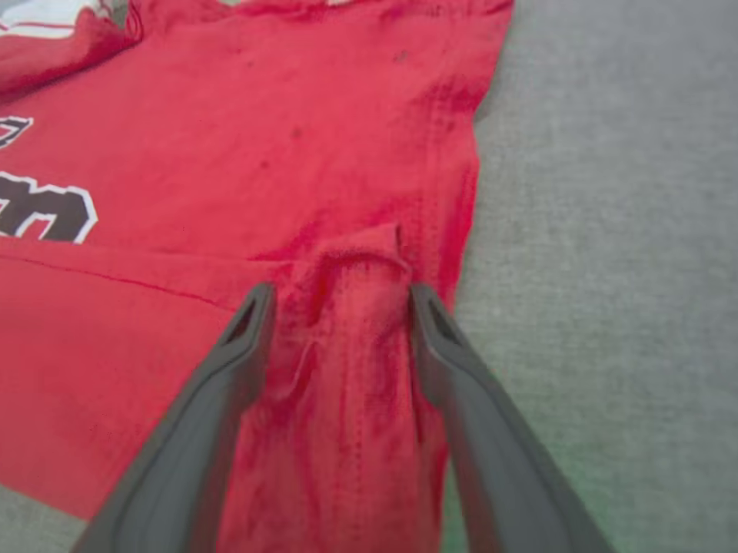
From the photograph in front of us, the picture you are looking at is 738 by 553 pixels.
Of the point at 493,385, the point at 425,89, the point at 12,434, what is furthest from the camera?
the point at 425,89

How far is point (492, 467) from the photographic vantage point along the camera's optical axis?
2.52 inches

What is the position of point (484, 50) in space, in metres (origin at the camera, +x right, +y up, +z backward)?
(0.047, 0.093, -0.155)

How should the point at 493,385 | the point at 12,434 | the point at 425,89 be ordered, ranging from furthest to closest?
the point at 425,89, the point at 12,434, the point at 493,385

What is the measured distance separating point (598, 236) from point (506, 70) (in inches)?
3.31

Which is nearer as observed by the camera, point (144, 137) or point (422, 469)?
point (422, 469)

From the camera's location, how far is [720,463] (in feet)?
0.295

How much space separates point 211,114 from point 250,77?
29 millimetres

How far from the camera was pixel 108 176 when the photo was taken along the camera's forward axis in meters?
0.145

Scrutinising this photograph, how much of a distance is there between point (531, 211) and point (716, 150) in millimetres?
69

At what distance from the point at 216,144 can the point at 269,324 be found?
0.095 metres

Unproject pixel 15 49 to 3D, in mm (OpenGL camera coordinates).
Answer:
(-222, 144, -206)

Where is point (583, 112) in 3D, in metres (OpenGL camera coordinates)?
(0.079, 0.060, -0.141)

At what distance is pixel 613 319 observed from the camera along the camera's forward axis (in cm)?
10.6

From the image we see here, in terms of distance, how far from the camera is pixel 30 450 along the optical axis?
0.104 meters

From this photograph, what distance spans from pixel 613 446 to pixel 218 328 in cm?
10.8

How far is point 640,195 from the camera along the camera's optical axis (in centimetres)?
12.2

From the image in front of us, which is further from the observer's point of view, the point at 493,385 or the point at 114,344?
the point at 114,344

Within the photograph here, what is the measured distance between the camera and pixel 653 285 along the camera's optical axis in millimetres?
109

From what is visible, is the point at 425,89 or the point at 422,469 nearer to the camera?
the point at 422,469

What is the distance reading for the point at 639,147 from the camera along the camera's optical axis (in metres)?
0.131

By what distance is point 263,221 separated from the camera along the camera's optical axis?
13.0 centimetres

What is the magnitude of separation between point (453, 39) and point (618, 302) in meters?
0.127
